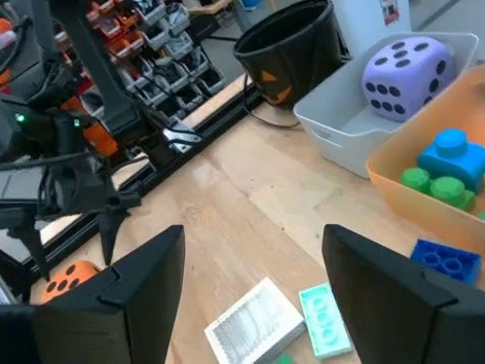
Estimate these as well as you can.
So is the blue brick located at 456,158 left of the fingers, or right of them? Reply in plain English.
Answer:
The side of the gripper that the blue brick located at 456,158 is on is the right.
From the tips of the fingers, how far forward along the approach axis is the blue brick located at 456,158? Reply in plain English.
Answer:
The blue brick located at 456,158 lies ahead of the gripper tips, along the gripper axis, by 8.4 inches.
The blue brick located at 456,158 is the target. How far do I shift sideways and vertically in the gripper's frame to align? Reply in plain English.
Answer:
The sideways and vertical offset from the gripper's axis to the blue brick located at 456,158 is 8.7 inches right and 1.5 inches down.
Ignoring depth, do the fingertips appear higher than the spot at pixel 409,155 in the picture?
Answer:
No.
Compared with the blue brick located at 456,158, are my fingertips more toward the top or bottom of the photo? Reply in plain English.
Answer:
The fingertips are closer to the bottom edge than the blue brick located at 456,158.
